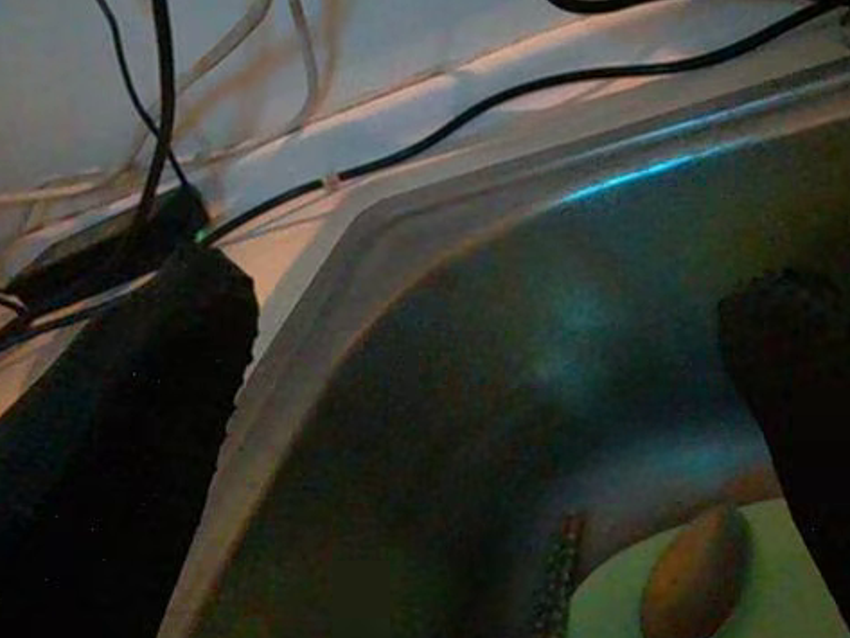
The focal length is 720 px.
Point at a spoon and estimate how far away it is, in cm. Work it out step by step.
Position in the image: (681, 588)
Opposite edges: (651, 569), (734, 610)
Apparent span = sqrt((734 - 651)^2 + (610 - 569)^2) = 93 px
True span ≈ 3.7 cm
Depth = focal length * true span / apparent span = 720 * 3.7 / 93 = 28.6 cm
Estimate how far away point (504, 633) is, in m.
0.31
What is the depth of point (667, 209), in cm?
30.5
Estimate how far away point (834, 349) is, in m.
0.08
